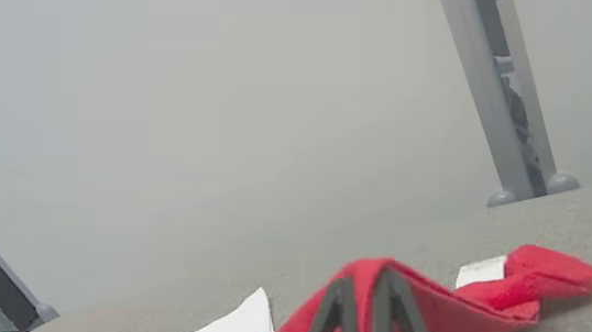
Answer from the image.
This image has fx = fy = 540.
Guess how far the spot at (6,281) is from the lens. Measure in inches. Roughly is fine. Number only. 55
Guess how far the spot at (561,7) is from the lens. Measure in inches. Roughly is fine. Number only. 22
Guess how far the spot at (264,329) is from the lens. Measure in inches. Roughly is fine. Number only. 14
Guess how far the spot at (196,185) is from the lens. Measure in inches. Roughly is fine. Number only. 32
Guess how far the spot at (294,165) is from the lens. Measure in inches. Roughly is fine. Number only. 29
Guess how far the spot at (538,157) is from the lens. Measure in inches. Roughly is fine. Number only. 25
